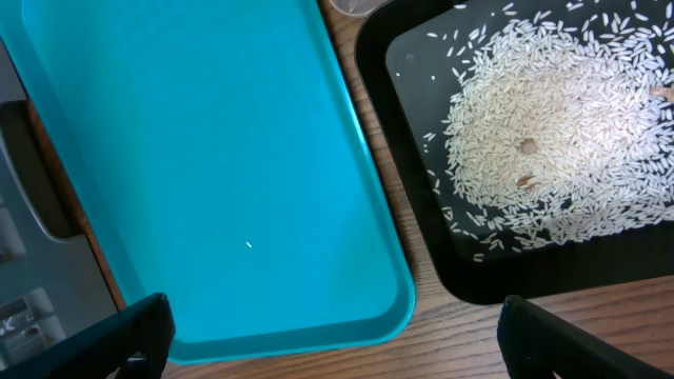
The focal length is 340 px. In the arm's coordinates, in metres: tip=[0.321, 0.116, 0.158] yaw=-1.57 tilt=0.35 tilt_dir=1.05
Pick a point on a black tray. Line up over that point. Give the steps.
Black tray: at (628, 257)
Where the gripper would land: (403, 186)
Gap right in the image ≈ 0.132 m
Gap up in the image ≈ -0.030 m
Image right, in the arm's axes = (cos(yaw), sin(yaw)) = (cos(-1.57), sin(-1.57)) = (0.001, -1.000)
Image up, in the arm's axes = (-sin(yaw), cos(yaw)) = (1.000, 0.001)
Move = gap right * image right + gap up * image up = 0.132 * (0.001, -1.000) + (-0.030) * (1.000, 0.001) = (-0.030, -0.132) m
Target = tip + move = (0.321, 0.116) + (-0.030, -0.132) = (0.291, -0.016) m
Length of the move = sqrt((-0.030)^2 + (-0.132)^2) = 0.135 m
Lined up already (within 0.02 m)? 0.135 >= 0.02, so no
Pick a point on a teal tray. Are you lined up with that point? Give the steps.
Teal tray: at (187, 93)
Where the gripper would land: (403, 186)
Gap right in the image ≈ -0.186 m
Gap up in the image ≈ 0.062 m
Image right, in the arm's axes = (cos(yaw), sin(yaw)) = (cos(-1.57), sin(-1.57)) = (0.001, -1.000)
Image up, in the arm's axes = (-sin(yaw), cos(yaw)) = (1.000, 0.001)
Move = gap right * image right + gap up * image up = -0.186 * (0.001, -1.000) + 0.062 * (1.000, 0.001) = (0.062, 0.186) m
Target = tip + move = (0.321, 0.116) + (0.062, 0.186) = (0.383, 0.302) m
Length of the move = sqrt(0.062^2 + 0.186^2) = 0.196 m
Lined up (within 0.02 m)? 0.196 >= 0.02, so no
